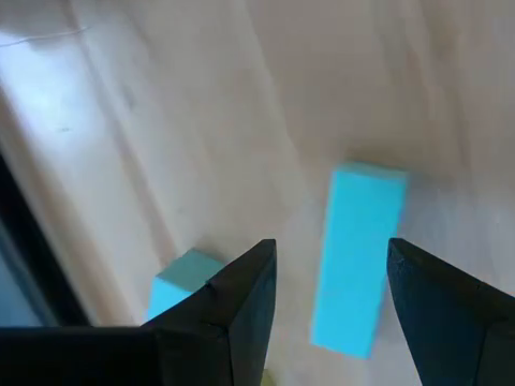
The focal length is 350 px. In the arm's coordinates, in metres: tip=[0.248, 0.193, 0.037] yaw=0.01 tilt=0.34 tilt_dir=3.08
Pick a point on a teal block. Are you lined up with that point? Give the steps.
Teal block: at (358, 257)
Where the gripper would land: (355, 224)
Offset right in the image ≈ 0.002 m
Offset up in the image ≈ -0.014 m
Image right, in the arm's axes = (cos(yaw), sin(yaw)) = (cos(0.01), sin(0.01)) = (1.000, 0.010)
Image up, in the arm's axes = (-sin(yaw), cos(yaw)) = (-0.010, 1.000)
Move = offset right × image right + offset up × image up = 0.002 × (1.000, 0.010) + (-0.014) × (-0.010, 1.000) = (0.002, -0.014) m
Goal = tip + move = (0.248, 0.193) + (0.002, -0.014) = (0.250, 0.179) m
Distance to move = √(0.002² + (-0.014)²) = 0.014 m
Lined up (within 0.02 m)? 0.014 < 0.02, so yes
